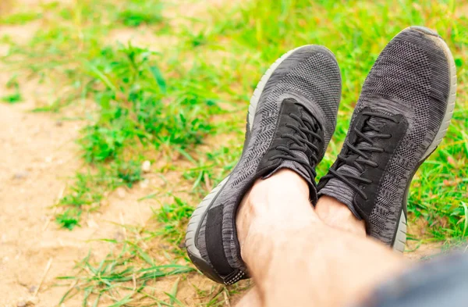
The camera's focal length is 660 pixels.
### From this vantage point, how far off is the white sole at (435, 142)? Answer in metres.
0.747 metres

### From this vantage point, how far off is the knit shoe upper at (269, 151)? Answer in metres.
0.725 metres

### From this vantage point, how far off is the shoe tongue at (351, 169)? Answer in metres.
0.719 metres

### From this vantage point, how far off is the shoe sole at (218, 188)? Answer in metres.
0.730 metres

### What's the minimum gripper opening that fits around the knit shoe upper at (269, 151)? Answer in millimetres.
87 millimetres

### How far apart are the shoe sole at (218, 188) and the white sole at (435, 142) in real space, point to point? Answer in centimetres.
25.0 centimetres

